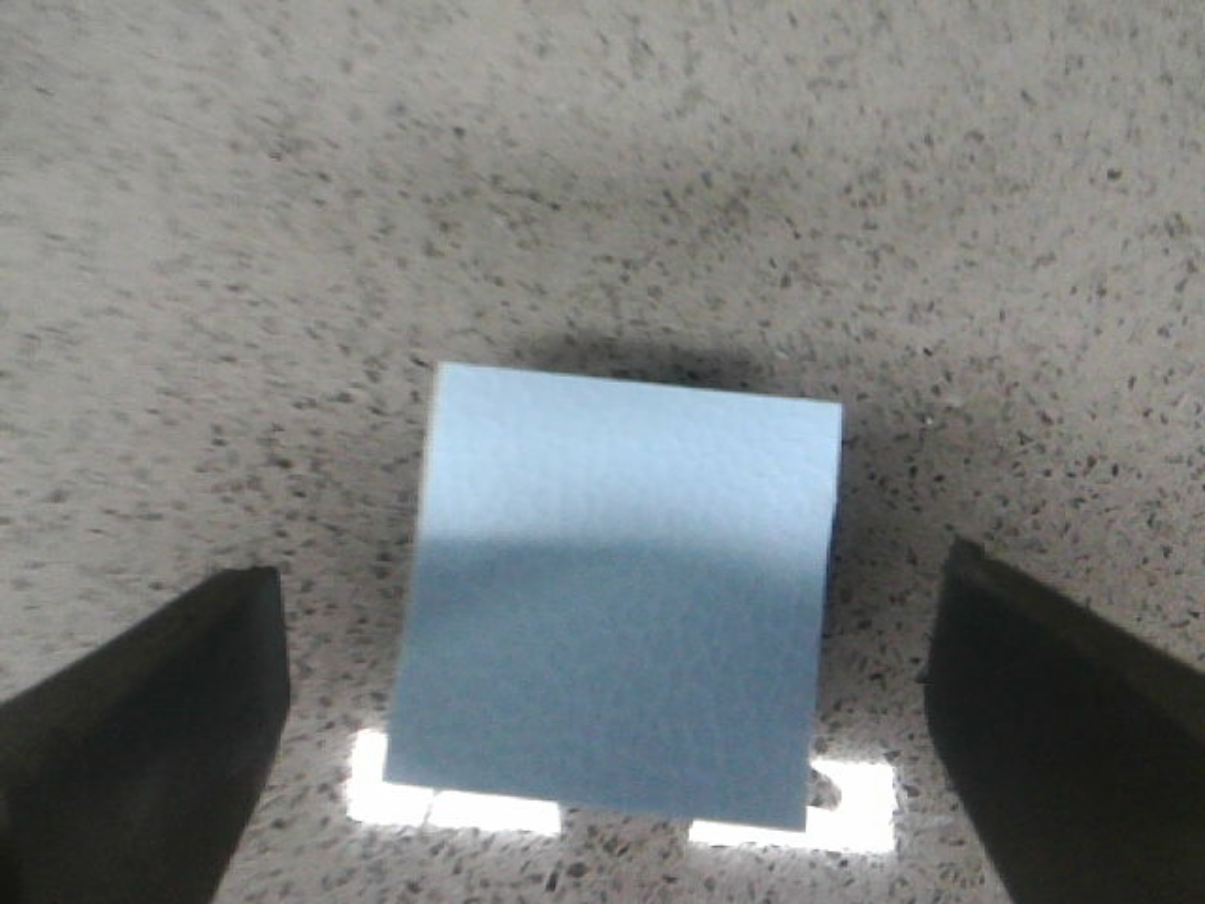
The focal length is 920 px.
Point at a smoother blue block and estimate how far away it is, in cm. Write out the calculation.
Pixel: (612, 631)
Endpoints: (593, 804), (637, 382)
Size in the image = √((637 − 593)² + (804 − 382)²) = 424 px
Actual size ≈ 6.0 cm
Depth = focal length × actual size / size in the image = 920 × 6.0 / 424 = 13.0 cm
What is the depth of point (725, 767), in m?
0.129
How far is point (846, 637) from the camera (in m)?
0.191
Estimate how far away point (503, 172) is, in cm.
20.8
